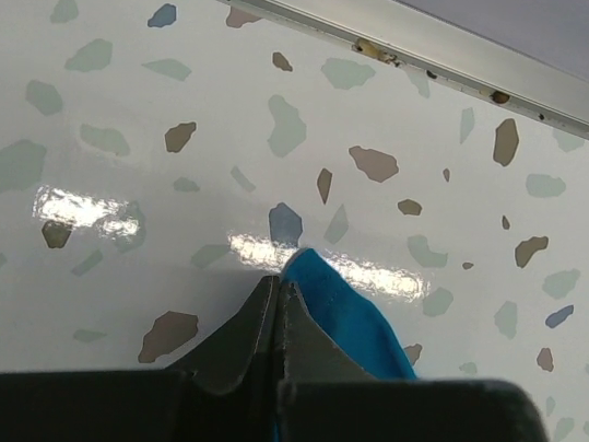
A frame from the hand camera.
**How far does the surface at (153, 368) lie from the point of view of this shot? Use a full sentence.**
The z-distance from the camera to the surface at (153, 368) is 14.4 cm.

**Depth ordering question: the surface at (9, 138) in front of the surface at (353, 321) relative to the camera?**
yep

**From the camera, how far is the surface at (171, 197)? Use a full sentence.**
The surface at (171, 197) has a depth from the camera of 14.5 cm.

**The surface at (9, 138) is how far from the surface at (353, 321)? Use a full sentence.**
A straight line from the surface at (353, 321) to the surface at (9, 138) would be 13.0 cm long.

